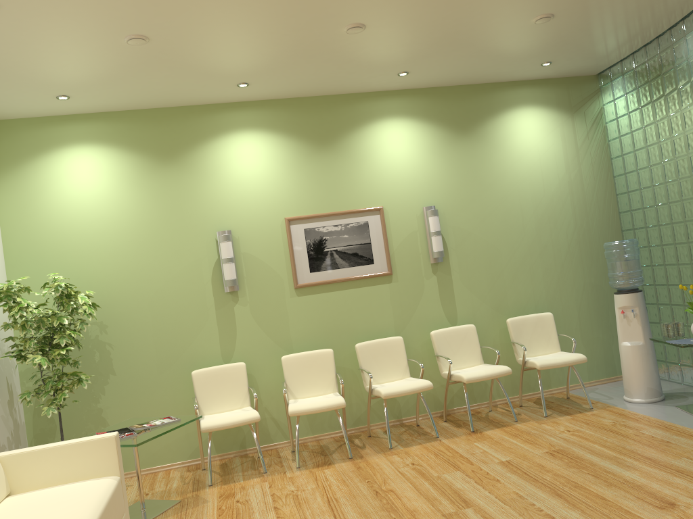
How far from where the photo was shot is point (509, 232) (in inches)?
249

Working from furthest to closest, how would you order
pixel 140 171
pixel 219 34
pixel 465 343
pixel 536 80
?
1. pixel 536 80
2. pixel 465 343
3. pixel 140 171
4. pixel 219 34

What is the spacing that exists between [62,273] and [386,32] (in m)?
3.51

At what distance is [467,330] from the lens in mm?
5999

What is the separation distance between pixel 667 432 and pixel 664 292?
1.90 m

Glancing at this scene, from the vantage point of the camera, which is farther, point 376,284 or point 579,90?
point 579,90

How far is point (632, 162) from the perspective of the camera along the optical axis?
20.6 ft

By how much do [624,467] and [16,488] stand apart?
12.9ft

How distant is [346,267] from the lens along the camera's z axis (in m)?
5.94

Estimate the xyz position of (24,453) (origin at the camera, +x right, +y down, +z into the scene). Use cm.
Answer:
(-199, 121, 372)

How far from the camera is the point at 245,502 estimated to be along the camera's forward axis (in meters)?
4.39

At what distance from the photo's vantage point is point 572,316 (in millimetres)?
6417

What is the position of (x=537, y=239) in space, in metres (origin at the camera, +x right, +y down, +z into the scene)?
(2.02, -0.21, 6.38)

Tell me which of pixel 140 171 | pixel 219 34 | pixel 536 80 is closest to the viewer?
pixel 219 34

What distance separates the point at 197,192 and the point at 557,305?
153 inches

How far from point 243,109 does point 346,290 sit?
2029mm

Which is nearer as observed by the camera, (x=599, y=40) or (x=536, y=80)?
(x=599, y=40)

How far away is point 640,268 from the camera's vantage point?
18.3 feet

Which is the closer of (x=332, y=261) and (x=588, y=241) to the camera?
(x=332, y=261)

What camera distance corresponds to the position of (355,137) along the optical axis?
6.03m

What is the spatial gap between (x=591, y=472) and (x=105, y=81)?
4648 mm

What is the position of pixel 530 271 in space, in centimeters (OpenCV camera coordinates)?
(194, 13, 634)

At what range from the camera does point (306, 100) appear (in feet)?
19.5
